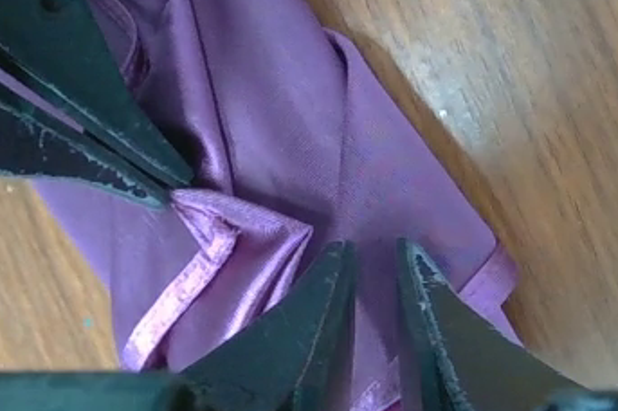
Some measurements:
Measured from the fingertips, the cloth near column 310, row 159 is 32 mm away.
